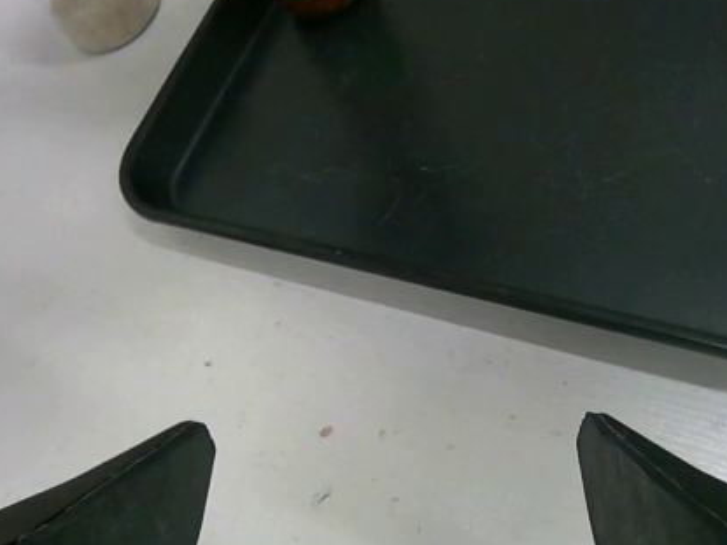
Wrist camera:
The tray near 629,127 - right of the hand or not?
yep
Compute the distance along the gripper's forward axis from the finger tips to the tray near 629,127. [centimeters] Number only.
18.8
